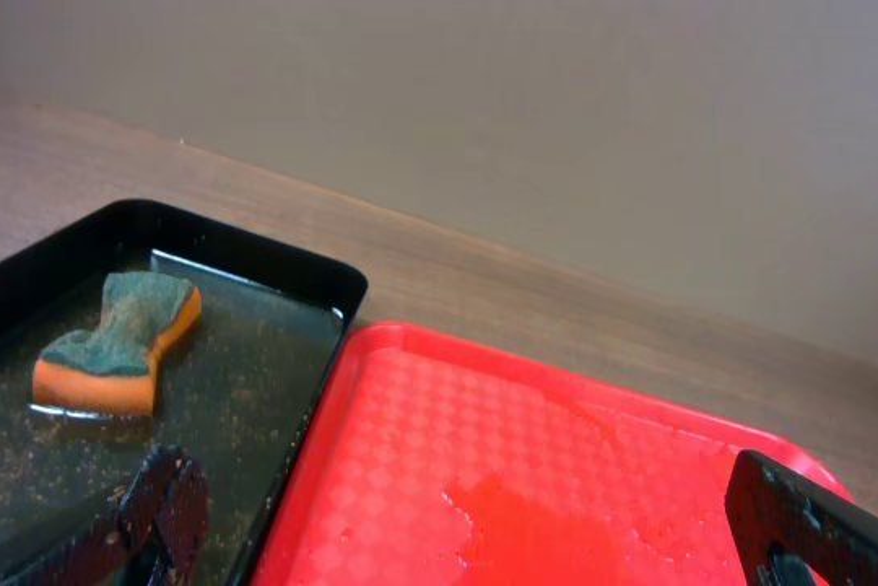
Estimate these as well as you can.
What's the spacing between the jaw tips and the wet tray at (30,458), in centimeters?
approximately 24.8 centimeters
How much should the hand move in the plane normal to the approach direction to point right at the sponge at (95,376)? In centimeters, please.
18.1 centimeters left, 7.6 centimeters down
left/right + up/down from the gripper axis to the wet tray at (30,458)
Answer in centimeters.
19.9 centimeters left, 10.0 centimeters down
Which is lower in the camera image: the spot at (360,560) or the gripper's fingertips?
the spot at (360,560)
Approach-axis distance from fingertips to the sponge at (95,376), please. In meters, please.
approximately 0.140 meters
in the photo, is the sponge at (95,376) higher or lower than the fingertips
higher
